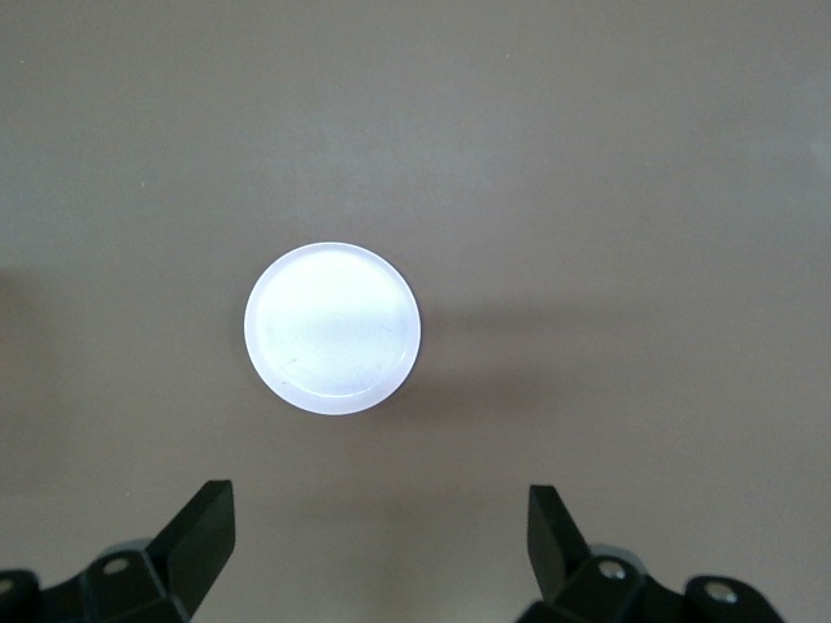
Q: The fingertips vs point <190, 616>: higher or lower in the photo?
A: Higher.
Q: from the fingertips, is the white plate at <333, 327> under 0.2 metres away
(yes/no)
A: No.
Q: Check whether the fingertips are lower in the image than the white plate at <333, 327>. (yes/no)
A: Yes.
